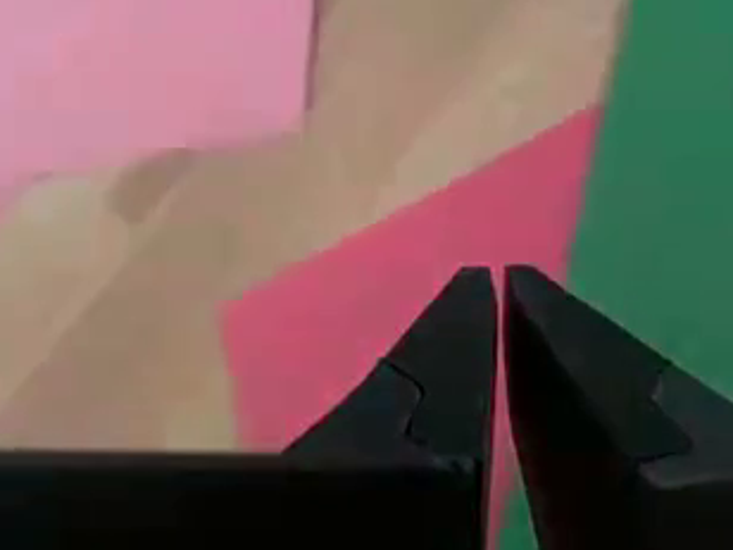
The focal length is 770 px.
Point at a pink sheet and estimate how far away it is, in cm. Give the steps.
Position in the image: (312, 325)
Opposite edges: (236, 387), (585, 173)
Size in pixels = √((585 - 236)² + (387 - 173)²) = 409 px
True size ≈ 7.9 cm
Depth = focal length × true size / size in pixels = 770 × 7.9 / 409 = 14.9 cm
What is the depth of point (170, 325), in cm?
16.2
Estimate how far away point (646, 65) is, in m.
0.149
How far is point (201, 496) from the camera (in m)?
0.034
